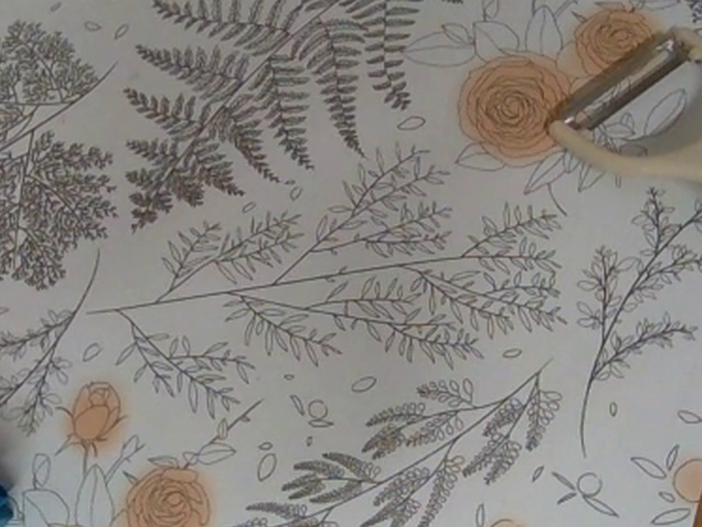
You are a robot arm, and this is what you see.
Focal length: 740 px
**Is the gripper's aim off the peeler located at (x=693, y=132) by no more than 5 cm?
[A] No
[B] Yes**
A

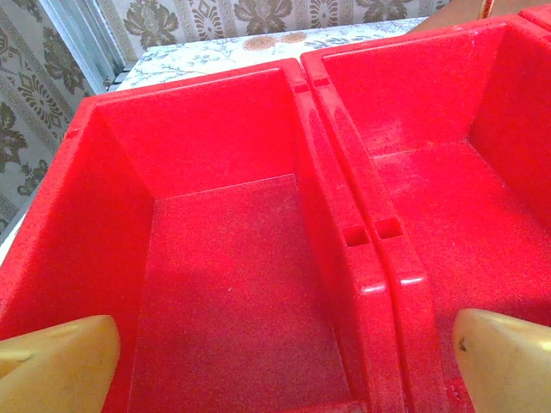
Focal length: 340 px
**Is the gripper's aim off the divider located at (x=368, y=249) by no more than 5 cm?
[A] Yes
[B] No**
A

